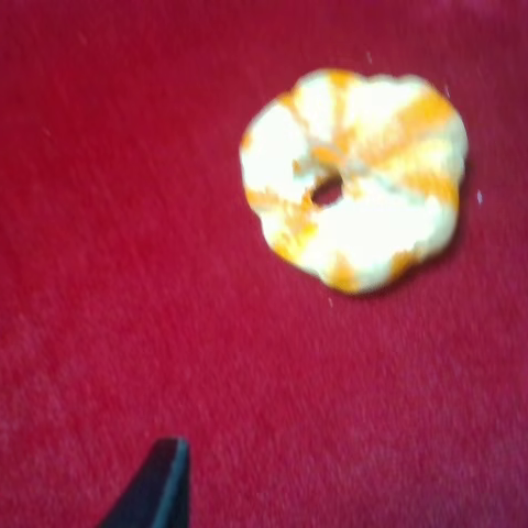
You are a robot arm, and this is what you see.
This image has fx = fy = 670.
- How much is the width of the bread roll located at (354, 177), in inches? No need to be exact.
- 4 inches, roughly.
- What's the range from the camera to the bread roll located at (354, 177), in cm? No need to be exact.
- Close to 32 centimetres.
